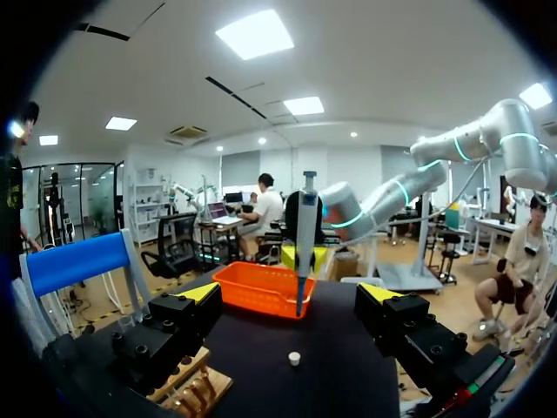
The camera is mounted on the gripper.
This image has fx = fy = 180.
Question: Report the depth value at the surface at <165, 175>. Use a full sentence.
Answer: The camera sees the surface at <165, 175> at a depth of 13.8 ft.

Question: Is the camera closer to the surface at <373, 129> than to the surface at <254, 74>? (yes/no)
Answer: no

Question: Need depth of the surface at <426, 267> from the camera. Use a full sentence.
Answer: Relative to the camera, the surface at <426, 267> sits at a depth of 6.7 ft.

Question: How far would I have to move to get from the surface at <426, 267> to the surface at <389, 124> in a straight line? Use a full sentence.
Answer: The estimated distance from the surface at <389, 124> to the surface at <426, 267> is 9.0 ft.

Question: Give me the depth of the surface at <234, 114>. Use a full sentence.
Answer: In camera coordinates, the surface at <234, 114> has a depth of 9.9 ft.

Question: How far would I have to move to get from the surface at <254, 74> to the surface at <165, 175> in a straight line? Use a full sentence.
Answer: The Euclidean distance from the surface at <254, 74> to the surface at <165, 175> measures 12.7 ft.

